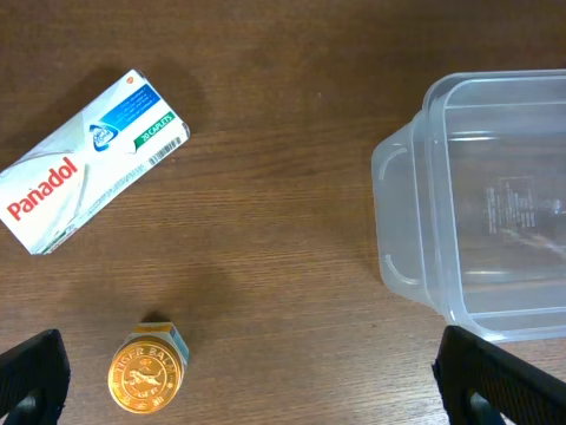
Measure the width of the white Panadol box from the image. 2.0 inches.
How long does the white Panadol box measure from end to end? 4.7 inches.
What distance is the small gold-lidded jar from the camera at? 8.0 inches.
